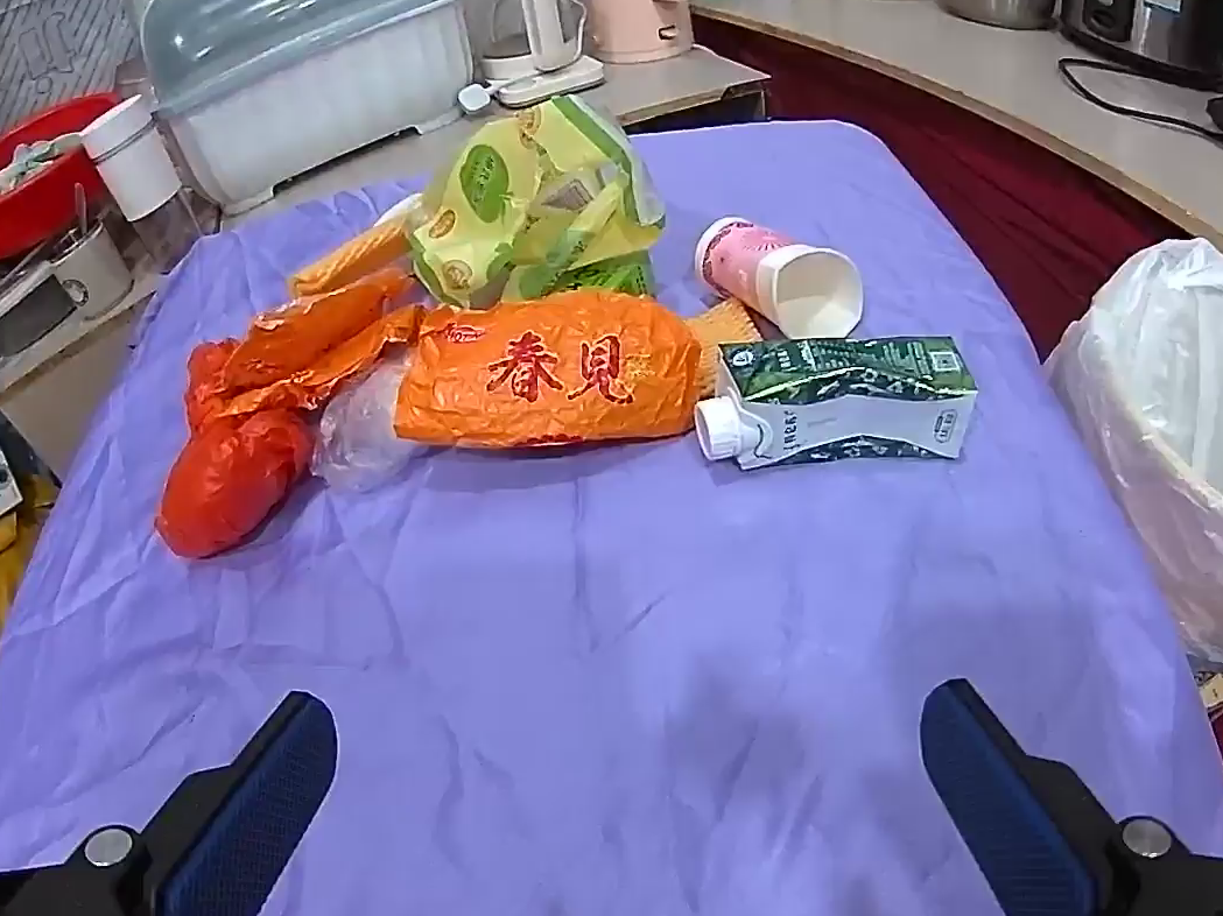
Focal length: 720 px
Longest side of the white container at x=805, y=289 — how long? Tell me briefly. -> Looks like 10.4 centimeters.
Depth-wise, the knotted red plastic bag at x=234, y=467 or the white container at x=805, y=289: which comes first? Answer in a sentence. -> The knotted red plastic bag is closer to the camera.
